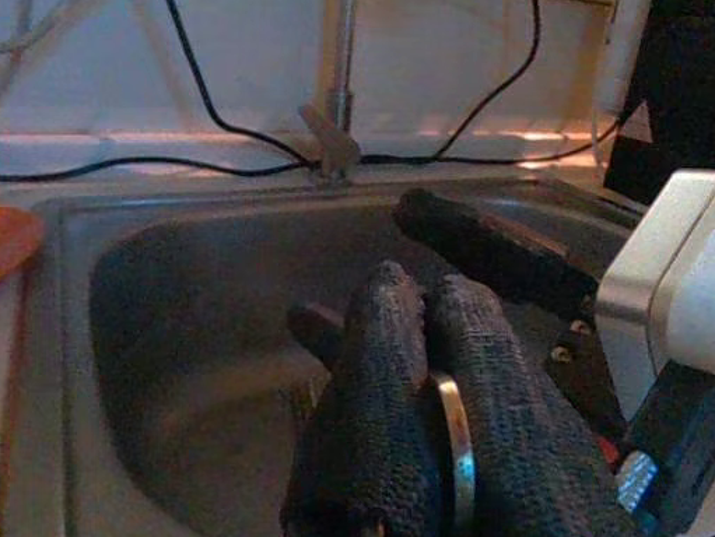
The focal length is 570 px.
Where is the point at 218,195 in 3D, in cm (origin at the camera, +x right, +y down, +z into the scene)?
(-12.1, -6.3, 48.9)

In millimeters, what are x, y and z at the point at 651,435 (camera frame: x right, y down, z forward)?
(47, 27, 88)

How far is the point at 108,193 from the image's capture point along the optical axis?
0.47m

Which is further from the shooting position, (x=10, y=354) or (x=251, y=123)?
(x=251, y=123)

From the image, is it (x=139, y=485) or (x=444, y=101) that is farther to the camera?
(x=444, y=101)

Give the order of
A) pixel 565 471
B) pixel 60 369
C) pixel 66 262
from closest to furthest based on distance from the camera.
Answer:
pixel 565 471 < pixel 60 369 < pixel 66 262

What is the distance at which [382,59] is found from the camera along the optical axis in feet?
1.95

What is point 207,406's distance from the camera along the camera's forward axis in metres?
0.49

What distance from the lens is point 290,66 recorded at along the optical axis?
0.55 metres

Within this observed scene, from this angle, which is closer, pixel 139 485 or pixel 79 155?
pixel 139 485

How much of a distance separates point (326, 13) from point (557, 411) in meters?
0.54

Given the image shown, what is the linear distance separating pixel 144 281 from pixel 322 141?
194 mm

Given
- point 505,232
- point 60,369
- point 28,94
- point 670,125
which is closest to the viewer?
point 505,232

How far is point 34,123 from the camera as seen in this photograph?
0.47m

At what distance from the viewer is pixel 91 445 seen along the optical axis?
220 millimetres

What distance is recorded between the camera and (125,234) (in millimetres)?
413

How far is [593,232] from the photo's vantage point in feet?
1.83

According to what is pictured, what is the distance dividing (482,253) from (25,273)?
11.10 inches

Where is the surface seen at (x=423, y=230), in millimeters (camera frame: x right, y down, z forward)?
(23, -14, 203)

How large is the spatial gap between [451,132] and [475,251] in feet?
1.65

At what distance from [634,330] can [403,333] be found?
5.2cm

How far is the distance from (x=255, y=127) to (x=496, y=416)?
536 mm

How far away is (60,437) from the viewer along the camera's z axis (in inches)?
8.72
